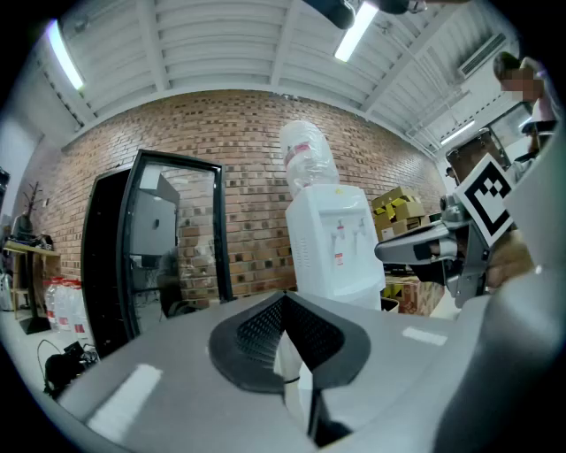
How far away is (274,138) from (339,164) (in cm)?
63.0

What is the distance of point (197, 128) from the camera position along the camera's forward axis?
0.86 meters

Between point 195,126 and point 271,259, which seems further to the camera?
point 195,126

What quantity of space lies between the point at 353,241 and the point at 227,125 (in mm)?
1285

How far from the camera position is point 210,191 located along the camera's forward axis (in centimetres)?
50.2

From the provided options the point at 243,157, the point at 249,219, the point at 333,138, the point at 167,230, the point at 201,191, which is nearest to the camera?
the point at 167,230

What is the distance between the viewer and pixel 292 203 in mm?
599

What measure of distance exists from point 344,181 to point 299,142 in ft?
2.21

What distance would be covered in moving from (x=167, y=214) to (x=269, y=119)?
1.23m

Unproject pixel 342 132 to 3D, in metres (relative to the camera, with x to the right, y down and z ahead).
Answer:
(0.706, -1.117, 1.313)

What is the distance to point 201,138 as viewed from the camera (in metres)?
0.85

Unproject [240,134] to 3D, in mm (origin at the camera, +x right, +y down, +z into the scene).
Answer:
(-353, -751, 942)

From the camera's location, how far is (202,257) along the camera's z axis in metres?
0.43

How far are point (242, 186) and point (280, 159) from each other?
376mm

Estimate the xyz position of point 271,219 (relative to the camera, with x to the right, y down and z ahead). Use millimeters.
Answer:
(-77, -40, 836)

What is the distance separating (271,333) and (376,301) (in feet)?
2.00

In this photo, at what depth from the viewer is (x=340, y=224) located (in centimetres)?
43.5

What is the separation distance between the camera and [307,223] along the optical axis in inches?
18.54

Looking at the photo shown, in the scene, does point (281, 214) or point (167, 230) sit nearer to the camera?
point (167, 230)

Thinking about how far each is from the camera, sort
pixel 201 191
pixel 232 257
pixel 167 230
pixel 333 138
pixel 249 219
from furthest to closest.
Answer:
pixel 333 138
pixel 249 219
pixel 232 257
pixel 201 191
pixel 167 230

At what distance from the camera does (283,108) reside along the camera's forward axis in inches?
46.04

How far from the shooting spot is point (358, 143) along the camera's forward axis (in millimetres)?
1338

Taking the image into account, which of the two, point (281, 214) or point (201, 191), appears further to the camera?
point (281, 214)
